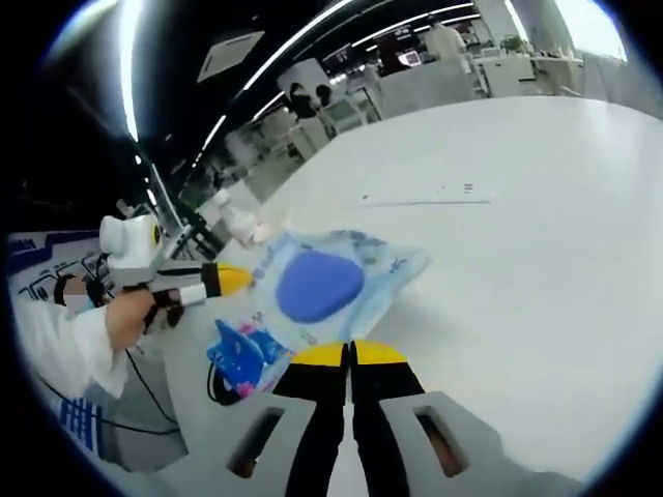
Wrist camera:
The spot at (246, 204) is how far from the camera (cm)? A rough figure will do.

Around 203 cm.

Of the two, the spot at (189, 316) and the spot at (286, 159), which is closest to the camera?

The spot at (189, 316).

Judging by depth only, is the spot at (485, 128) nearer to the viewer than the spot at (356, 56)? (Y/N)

Y.

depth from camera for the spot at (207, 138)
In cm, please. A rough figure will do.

Around 399 cm.

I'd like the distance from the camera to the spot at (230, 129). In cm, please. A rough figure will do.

Around 418 cm.

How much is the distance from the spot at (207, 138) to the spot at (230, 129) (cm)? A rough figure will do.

Around 59 cm.

